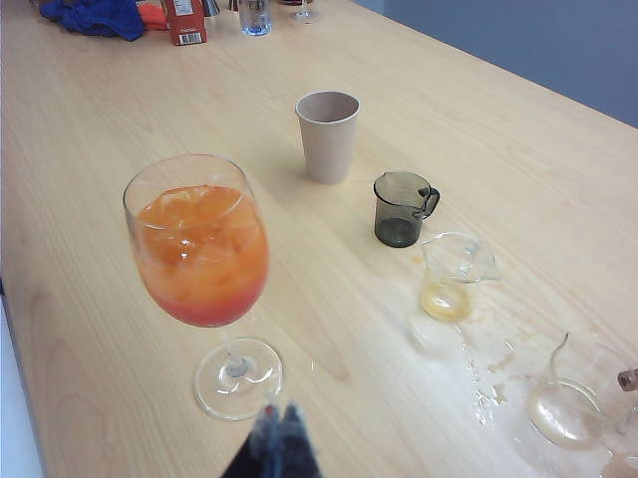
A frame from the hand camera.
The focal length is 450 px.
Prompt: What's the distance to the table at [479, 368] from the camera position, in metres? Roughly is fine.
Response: roughly 0.38 metres

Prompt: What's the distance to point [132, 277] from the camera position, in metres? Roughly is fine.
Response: roughly 0.46 metres

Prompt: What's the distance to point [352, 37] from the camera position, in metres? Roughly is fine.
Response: roughly 0.90 metres

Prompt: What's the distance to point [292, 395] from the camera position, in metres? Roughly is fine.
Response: roughly 0.37 metres

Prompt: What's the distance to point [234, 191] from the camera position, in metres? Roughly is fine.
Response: roughly 0.26 metres

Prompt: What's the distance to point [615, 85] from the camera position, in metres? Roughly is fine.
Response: roughly 1.41 metres

